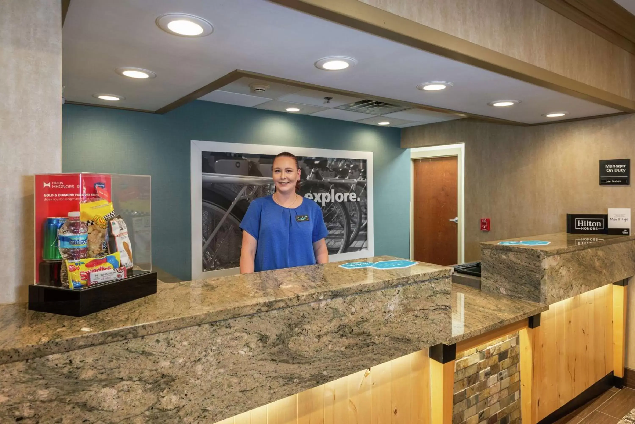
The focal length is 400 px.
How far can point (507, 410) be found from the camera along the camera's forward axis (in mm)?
2139

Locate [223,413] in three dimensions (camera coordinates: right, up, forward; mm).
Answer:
(-257, -548, 1102)

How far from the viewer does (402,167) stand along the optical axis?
5418 millimetres

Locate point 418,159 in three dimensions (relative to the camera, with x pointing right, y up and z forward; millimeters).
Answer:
(1506, 788, 6031)

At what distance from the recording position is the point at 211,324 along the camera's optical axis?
105 cm

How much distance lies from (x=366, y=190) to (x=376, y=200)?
236 mm

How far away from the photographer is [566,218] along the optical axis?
3.76m

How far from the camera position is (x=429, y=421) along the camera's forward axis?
1.73 m

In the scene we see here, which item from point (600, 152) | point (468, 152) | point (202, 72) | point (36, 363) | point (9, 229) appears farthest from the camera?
point (468, 152)

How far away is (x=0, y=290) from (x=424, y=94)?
2568 mm

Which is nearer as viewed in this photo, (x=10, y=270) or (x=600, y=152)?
(x=10, y=270)

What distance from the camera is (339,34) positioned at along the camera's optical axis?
67.1 inches

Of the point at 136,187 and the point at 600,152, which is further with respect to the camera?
the point at 600,152

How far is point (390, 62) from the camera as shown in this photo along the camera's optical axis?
2.10 meters

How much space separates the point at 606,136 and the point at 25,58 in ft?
13.3

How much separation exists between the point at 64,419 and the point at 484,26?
7.61 ft

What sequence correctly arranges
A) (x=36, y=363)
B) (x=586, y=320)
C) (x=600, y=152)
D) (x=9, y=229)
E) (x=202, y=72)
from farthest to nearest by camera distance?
(x=600, y=152), (x=586, y=320), (x=202, y=72), (x=9, y=229), (x=36, y=363)

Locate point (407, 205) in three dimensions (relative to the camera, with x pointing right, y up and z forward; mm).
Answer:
(1214, 87, 5473)

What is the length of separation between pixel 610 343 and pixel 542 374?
124cm

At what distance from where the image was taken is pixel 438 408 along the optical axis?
1.71 m

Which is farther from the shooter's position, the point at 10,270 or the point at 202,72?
the point at 202,72

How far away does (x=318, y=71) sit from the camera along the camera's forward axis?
227 cm

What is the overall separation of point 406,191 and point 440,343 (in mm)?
3981
